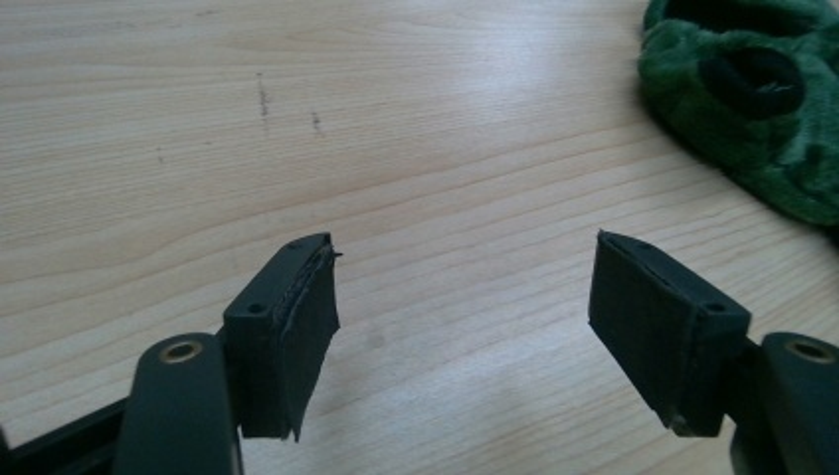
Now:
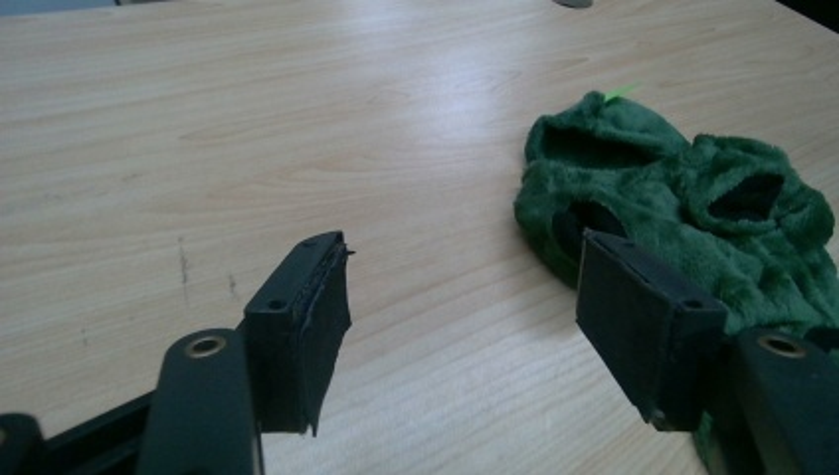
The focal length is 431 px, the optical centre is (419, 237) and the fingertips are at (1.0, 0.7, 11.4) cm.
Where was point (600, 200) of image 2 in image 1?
[761, 44]
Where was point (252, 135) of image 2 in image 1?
out of view
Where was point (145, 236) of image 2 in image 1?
[221, 68]
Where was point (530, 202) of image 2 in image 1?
[660, 57]
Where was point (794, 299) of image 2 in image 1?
out of view
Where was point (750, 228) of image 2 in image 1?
out of view
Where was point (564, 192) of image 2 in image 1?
[708, 44]
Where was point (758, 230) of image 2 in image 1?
out of view
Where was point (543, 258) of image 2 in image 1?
[669, 125]
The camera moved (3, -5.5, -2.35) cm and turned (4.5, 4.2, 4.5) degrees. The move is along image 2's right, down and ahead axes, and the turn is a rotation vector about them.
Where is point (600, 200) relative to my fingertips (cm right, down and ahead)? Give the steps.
Same point in image 1: (761, 44)
Lens distortion: small
With the camera's turn undone = (761, 44) rotated by (-4.5, -4.2, -4.5) degrees = (689, 69)
Shift in y = 69 - 200 = -131 px
Pixels from centre = 69 - 237 = -168 px
Depth = (focal length * move down - pixels from centre * move ahead) / shift = (431 * (-5.5) - (-168) * (-2.35)) / (-131) = (-2370.5 - 394.8) / (-131) = -2765.3 / (-131) = 21.1 cm
Right of the camera = (x - centre x) * depth / focal length = (600 - 419) * 21.1 / 431 = 8.9 cm
Down from the camera = (y - centre y) * depth / focal length = (200 - 237) * 21.1 / 431 = -1.8 cm
Offset = (right, down, depth) - fingertips = (8.9, -1.8, 21.1) - (1.0, 0.7, 11.4) = (7.9, -2.5, 9.7) cm
Between the fingers? no
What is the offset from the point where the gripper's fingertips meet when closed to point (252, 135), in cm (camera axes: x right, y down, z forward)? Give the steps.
Same point in image 1: out of view, so can't triangulate
Depth: about 27.6 cm
Right of the camera = (x - centre x) * depth / focal length = (252 - 419) * 27.6 / 431 = -10.7 cm
Down from the camera = (y - centre y) * depth / focal length = (135 - 237) * 27.6 / 431 = -6.5 cm
Offset = (right, down, depth) - fingertips = (-10.7, -6.5, 27.6) - (1.0, 0.7, 11.4) = (-11.7, -7.2, 16.2) cm
Between the fingers? no
